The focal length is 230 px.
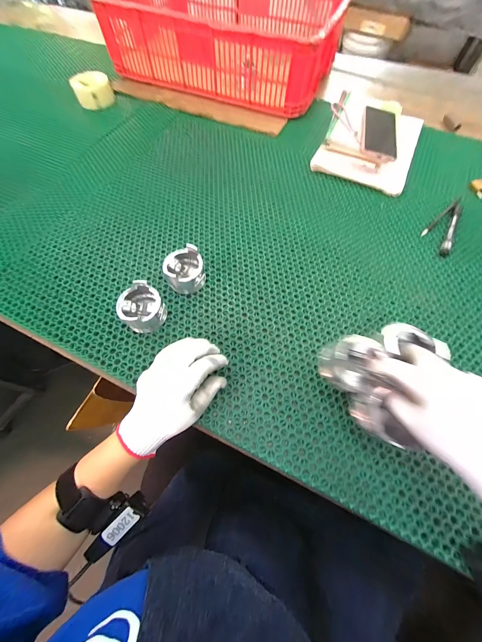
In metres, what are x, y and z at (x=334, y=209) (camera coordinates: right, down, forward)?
(0.199, -0.237, 0.498)

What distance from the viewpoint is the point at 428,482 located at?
294 mm

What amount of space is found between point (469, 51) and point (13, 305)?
8.717 feet

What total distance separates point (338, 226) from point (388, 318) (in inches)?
8.41

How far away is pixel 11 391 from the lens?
80.3 centimetres

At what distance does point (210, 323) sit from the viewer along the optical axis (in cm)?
38.2

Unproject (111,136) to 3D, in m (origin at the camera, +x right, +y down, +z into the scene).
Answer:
(-0.334, -0.477, 0.606)

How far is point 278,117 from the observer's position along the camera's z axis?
24.34 inches

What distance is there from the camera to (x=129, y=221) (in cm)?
47.1

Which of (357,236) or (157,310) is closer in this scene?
(157,310)

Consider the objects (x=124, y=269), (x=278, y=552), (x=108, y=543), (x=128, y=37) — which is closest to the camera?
(x=108, y=543)

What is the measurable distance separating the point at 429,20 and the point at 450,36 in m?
0.35

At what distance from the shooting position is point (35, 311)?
0.38m

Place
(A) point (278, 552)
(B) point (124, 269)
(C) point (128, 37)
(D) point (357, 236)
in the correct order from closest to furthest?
(A) point (278, 552) < (B) point (124, 269) < (D) point (357, 236) < (C) point (128, 37)

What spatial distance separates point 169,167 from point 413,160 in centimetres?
57.8

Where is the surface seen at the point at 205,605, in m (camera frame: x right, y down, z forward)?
(-0.029, 0.232, 0.192)

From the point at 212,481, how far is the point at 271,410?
20.7 cm

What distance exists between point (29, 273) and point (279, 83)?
70.7cm

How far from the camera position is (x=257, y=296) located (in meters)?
0.41

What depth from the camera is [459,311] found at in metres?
0.40

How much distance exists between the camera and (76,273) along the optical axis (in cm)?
41.8

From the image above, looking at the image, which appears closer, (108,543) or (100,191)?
(108,543)

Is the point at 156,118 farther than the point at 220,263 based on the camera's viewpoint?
Yes
